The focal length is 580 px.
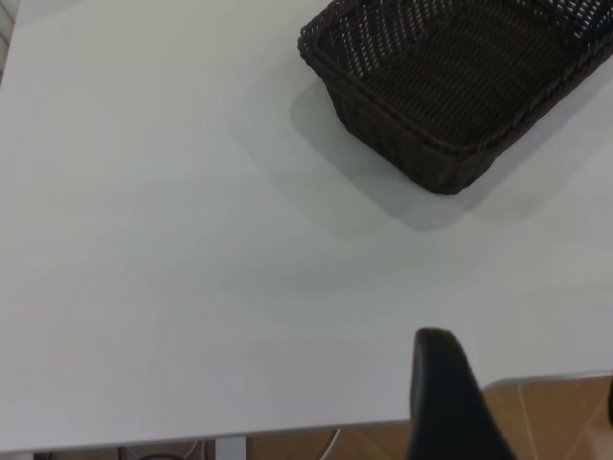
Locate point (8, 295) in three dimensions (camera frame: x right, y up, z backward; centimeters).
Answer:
(-25.9, -5.0, -50.3)

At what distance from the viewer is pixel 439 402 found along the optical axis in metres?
0.095

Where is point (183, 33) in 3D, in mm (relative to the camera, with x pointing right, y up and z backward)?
(-138, 218, -630)

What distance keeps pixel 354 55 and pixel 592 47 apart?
7.82 inches

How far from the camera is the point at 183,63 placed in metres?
0.611

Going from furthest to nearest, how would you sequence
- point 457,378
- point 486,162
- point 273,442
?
1. point 273,442
2. point 486,162
3. point 457,378

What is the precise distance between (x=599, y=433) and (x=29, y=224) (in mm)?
521

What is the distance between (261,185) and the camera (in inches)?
21.38

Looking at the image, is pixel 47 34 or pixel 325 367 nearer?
pixel 325 367

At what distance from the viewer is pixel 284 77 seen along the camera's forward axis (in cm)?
59.9

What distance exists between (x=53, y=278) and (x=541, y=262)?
41.6 centimetres

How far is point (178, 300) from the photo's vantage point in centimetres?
49.6

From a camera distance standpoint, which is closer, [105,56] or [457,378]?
[457,378]

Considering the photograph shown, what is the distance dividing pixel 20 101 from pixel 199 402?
0.364 meters

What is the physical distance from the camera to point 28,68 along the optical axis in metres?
0.616

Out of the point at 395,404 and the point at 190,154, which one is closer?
the point at 395,404

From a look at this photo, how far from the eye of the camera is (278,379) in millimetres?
464

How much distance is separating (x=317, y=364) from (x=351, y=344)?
32 mm

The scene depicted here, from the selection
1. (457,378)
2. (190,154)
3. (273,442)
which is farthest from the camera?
(273,442)

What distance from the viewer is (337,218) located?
20.66 inches

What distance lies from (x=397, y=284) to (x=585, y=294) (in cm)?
15.2

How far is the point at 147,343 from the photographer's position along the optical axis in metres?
0.480

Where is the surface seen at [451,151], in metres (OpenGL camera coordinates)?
(0.101, 0.062, -0.428)
